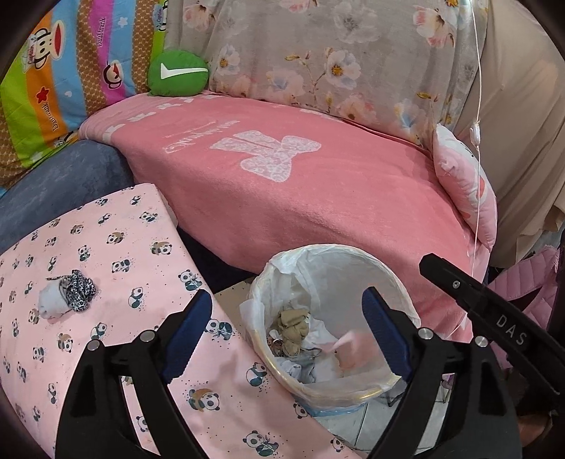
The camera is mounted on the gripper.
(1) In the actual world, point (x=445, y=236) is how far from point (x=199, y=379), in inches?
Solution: My estimate is 20.5 in.
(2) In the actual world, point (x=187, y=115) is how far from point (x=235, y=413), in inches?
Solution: My estimate is 31.6 in.
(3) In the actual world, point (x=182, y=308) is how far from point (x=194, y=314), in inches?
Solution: My estimate is 7.0 in.
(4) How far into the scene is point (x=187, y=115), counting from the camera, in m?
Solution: Its depth is about 0.618 m.
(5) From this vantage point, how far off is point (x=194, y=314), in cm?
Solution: Around 9.4 cm.
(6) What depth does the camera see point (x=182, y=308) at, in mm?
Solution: Roughly 238 mm.
